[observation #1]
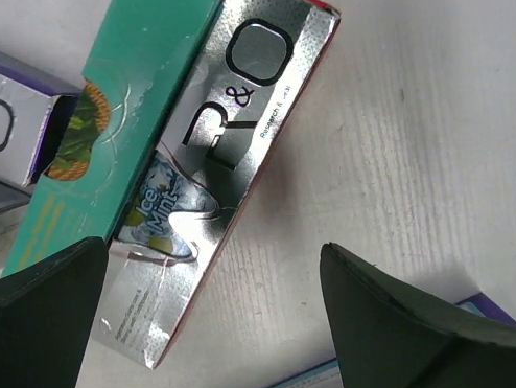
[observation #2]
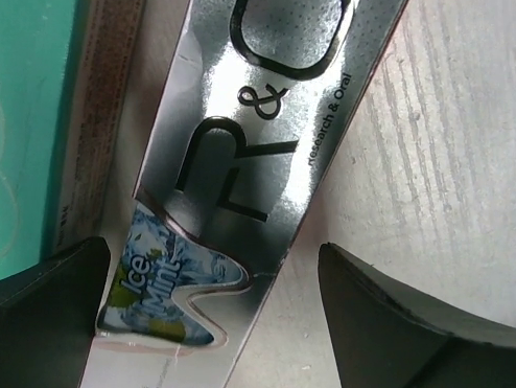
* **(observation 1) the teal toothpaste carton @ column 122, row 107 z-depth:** 17.1 centimetres
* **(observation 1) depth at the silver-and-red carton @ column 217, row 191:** 18.1 centimetres
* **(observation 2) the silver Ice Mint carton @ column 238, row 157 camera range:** 10.3 centimetres
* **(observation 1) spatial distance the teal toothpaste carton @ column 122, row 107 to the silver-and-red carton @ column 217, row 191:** 5.4 centimetres
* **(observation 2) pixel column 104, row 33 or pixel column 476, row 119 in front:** pixel column 104, row 33
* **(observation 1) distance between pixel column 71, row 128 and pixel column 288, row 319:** 15.2 centimetres
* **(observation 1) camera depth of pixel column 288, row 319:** 23.3 centimetres
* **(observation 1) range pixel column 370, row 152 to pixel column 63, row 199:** 15.1 centimetres
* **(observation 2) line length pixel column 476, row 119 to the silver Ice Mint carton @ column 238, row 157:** 8.6 centimetres
